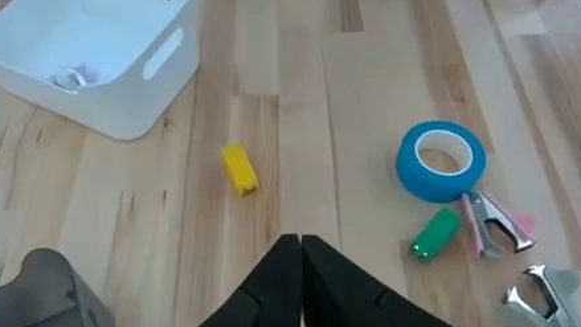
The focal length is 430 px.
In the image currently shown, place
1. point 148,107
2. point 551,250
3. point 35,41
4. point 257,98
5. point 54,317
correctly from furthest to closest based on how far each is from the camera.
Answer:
point 35,41
point 257,98
point 148,107
point 551,250
point 54,317

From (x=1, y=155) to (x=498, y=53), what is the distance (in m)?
0.471

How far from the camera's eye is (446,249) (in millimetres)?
319

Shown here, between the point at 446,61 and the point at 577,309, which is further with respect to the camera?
the point at 446,61

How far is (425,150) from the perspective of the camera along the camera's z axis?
1.148 feet

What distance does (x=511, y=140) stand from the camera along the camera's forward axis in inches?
14.56

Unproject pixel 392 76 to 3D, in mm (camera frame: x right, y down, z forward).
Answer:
(95, -82, 412)

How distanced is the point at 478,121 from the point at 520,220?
0.095m

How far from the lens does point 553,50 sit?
0.426 metres

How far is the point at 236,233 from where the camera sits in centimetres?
32.6

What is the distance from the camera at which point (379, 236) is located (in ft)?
1.065

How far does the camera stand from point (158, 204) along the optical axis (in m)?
0.340

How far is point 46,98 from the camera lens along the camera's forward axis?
1.200 ft

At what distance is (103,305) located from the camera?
28.4 cm

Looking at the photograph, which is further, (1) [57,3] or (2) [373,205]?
(1) [57,3]

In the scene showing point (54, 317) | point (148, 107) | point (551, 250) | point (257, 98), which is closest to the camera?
point (54, 317)

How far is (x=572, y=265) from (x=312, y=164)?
20.0cm

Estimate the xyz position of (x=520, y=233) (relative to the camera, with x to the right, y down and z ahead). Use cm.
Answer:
(15.9, 4.9, 30.5)

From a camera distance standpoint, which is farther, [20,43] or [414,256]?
[20,43]

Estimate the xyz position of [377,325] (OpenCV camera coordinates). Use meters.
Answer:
(0.013, 0.023, 0.062)

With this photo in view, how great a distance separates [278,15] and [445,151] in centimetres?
22.8

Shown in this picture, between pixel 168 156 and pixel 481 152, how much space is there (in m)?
0.251

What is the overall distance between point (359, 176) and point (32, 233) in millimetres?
266
